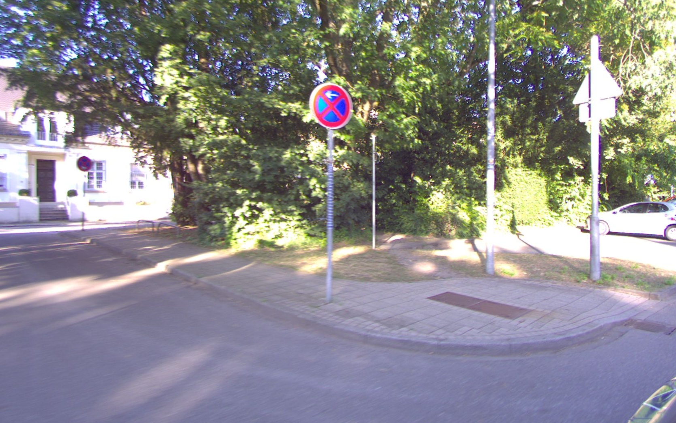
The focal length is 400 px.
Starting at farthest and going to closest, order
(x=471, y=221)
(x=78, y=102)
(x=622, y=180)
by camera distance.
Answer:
(x=622, y=180), (x=78, y=102), (x=471, y=221)

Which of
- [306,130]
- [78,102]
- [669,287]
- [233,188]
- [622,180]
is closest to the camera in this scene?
[669,287]

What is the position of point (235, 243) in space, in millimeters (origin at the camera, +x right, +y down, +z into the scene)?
(-2706, 816, 10668)

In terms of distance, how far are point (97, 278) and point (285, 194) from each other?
5.20 meters

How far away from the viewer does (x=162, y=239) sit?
11.9m

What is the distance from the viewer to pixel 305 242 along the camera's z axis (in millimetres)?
10737

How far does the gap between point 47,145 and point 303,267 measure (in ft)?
87.1

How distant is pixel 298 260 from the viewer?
874cm

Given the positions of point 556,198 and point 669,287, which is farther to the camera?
point 556,198

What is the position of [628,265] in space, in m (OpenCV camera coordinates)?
(6.20, 1.11, 8.72)

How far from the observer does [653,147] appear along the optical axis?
61.2ft

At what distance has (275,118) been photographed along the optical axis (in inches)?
415

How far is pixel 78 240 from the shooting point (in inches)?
498

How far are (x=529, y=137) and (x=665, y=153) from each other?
699cm

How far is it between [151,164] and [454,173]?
41.2 feet

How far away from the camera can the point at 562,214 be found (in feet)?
67.8

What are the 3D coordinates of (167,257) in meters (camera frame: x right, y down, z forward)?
(-3.74, 0.97, 8.79)

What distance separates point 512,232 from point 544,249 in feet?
12.2

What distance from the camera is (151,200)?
96.2 feet

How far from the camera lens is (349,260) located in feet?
29.0

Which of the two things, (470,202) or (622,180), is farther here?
(622,180)

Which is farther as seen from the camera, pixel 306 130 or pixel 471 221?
pixel 471 221

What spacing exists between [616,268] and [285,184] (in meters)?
9.60
